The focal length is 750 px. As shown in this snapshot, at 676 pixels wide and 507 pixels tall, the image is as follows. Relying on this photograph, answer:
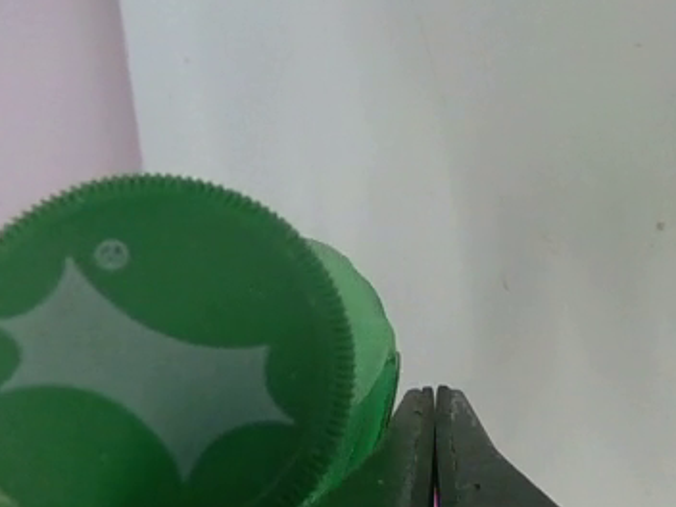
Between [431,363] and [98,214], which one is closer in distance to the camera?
[98,214]

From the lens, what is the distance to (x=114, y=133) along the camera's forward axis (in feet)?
2.930

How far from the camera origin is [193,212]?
75 millimetres

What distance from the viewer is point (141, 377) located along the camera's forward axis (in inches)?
2.76

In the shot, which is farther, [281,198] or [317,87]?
[281,198]

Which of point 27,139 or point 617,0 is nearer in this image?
point 617,0

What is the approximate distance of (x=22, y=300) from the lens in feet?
0.232

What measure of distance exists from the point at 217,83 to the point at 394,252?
280mm

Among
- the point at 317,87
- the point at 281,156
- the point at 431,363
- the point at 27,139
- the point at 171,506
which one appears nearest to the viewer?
the point at 171,506

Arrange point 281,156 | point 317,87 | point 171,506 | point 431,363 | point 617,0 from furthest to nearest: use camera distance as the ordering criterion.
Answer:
point 281,156 > point 317,87 > point 431,363 > point 617,0 > point 171,506

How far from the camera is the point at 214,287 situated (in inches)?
2.89

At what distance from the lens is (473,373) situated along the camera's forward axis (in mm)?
450

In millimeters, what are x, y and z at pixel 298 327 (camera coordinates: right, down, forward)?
(-4, 7, 74)

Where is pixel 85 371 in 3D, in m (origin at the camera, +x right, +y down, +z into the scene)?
(-0.022, 0.011, 0.070)

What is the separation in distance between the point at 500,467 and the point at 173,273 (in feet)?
0.173

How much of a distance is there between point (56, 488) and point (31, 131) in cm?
83.6

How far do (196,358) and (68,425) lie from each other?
0.012 metres

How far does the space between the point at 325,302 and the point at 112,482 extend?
0.025 metres

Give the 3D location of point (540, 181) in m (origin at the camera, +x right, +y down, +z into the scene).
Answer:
(0.110, -0.039, 0.402)

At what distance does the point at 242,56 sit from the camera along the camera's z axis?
2.163 ft

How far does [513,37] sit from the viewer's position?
1.361 feet

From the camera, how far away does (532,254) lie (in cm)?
40.8

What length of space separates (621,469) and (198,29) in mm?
545
